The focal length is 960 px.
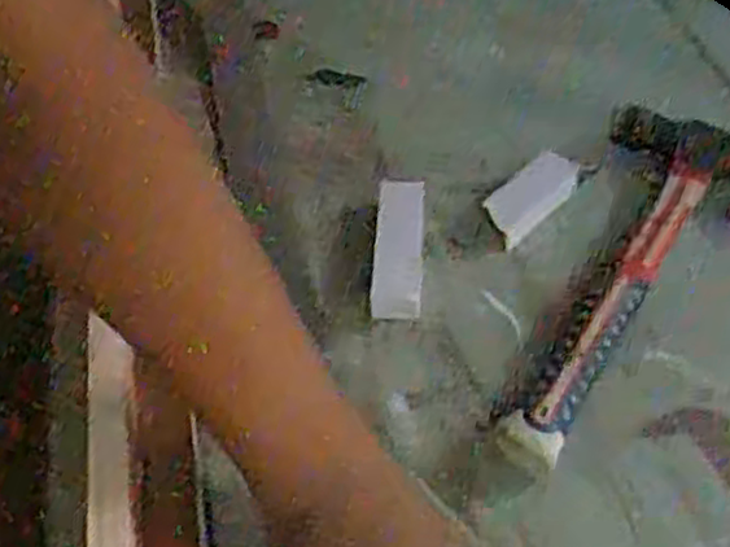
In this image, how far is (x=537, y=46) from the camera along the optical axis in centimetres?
48.1

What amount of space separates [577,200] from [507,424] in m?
0.185

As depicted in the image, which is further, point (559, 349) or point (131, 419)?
point (559, 349)

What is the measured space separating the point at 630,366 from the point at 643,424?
3.3cm

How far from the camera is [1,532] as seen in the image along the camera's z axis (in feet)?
1.194

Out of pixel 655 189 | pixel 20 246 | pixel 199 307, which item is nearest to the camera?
pixel 20 246

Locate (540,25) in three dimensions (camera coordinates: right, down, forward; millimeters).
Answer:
(84, -120, 460)

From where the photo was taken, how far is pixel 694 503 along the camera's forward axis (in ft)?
1.469

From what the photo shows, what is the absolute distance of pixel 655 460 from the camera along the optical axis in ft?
1.517

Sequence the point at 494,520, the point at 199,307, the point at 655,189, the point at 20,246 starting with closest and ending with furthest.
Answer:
the point at 20,246 → the point at 199,307 → the point at 494,520 → the point at 655,189

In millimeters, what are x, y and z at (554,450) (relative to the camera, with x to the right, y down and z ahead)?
(91, 85, 459)

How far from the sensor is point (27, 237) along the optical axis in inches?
11.90

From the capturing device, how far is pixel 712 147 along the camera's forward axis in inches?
22.53

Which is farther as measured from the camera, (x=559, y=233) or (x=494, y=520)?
(x=559, y=233)

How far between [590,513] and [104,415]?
0.222 meters

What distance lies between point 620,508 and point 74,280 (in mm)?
269

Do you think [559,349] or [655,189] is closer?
[559,349]

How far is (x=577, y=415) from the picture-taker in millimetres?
466

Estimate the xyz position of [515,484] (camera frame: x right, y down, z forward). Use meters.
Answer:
(0.071, 0.100, 0.451)

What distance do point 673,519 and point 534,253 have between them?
19.3 centimetres

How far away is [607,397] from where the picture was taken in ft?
1.563

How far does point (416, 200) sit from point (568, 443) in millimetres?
216

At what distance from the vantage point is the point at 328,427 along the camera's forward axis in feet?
1.327
